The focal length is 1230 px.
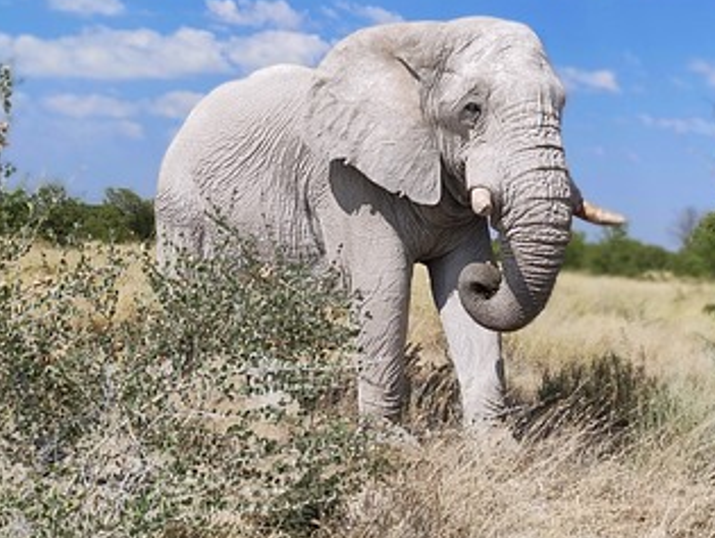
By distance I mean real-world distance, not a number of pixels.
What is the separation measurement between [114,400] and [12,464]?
465mm

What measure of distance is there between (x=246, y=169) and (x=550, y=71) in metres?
2.65

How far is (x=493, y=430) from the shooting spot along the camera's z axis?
7.51 metres

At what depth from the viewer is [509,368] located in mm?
10682

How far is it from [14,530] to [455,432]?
3.50 metres

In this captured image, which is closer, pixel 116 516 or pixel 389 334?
pixel 116 516

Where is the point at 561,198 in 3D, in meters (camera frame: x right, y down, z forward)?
(1.15, -0.40, 6.86)

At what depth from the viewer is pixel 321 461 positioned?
4729 mm

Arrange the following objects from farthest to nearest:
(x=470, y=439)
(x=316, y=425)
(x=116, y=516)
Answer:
(x=470, y=439) → (x=316, y=425) → (x=116, y=516)

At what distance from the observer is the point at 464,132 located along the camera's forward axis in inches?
289

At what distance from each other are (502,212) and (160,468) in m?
3.17

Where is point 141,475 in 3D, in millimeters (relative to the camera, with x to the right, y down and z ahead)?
(-750, 721, 4409)

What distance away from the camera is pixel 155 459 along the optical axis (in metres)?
4.40

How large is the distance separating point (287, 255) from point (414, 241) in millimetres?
1108

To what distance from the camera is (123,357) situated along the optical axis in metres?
5.08

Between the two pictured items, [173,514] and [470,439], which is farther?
[470,439]

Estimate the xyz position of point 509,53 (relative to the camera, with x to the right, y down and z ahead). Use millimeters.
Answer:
(884, -1256, 7086)

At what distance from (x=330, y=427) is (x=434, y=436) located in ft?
9.32

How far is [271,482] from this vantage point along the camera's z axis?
15.3 feet

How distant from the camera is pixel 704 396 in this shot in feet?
29.8

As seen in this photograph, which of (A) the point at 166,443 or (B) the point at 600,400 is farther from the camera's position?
(B) the point at 600,400

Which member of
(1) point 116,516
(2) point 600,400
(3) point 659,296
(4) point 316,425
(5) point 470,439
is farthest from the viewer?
(3) point 659,296

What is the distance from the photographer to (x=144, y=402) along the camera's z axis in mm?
4739
